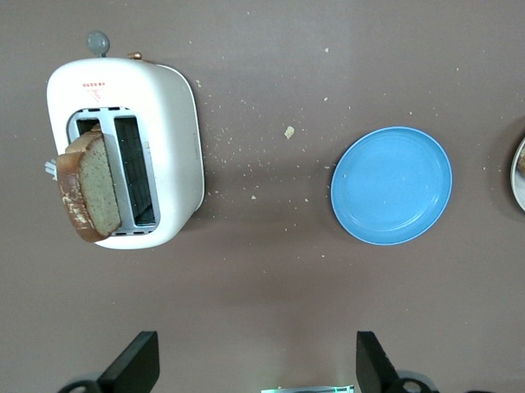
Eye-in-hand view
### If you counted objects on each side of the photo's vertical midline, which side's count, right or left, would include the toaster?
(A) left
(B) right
(A) left

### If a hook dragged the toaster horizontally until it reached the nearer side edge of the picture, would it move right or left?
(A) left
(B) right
(A) left

